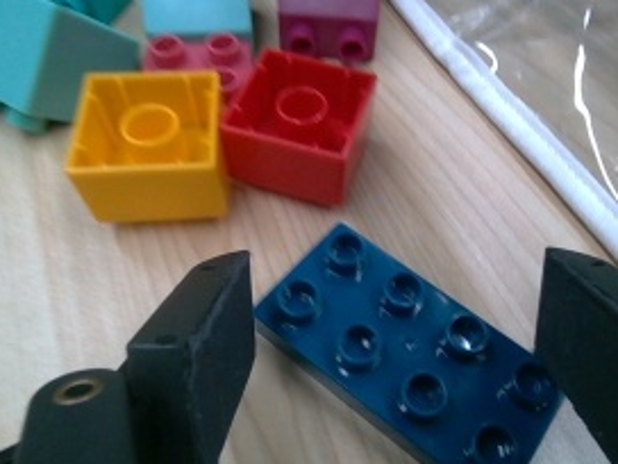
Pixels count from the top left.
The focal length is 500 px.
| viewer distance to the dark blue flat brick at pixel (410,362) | 10.2 centimetres. |
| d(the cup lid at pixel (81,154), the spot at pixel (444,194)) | No cup lid visible. |
